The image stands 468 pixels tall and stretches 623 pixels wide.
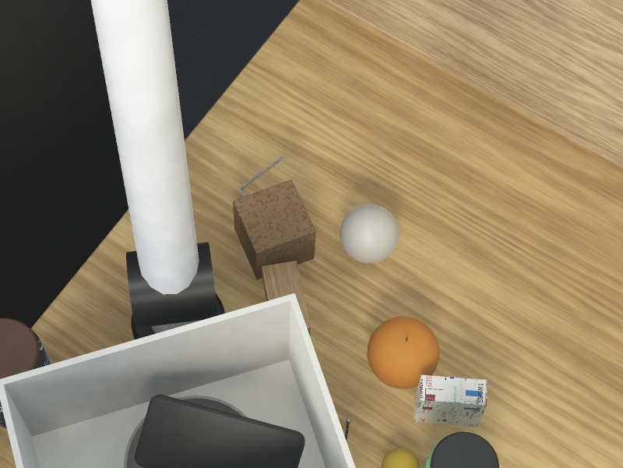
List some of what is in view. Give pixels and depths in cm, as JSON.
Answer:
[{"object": "box", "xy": [450, 400], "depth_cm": 139.1}]

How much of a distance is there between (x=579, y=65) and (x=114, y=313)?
58.4cm

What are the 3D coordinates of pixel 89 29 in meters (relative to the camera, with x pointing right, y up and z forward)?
(-0.308, 0.284, 1.877)

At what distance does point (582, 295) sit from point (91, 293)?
55.4cm

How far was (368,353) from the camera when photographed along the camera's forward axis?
1.445 metres

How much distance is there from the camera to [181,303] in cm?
135.0

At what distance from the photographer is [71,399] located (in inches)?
54.30

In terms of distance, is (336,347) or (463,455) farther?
(336,347)

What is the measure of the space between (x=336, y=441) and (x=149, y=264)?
0.248 metres

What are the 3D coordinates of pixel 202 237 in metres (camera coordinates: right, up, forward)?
(-0.125, -0.004, 1.547)

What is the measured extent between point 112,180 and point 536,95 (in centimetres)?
89.1

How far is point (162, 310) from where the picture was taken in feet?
4.430

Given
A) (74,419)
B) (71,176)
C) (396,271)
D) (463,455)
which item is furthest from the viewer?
(71,176)

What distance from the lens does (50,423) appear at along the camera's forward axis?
1.420m

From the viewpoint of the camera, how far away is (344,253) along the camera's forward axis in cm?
154.3

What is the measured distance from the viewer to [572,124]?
1.589 meters

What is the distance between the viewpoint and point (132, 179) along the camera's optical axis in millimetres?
1210
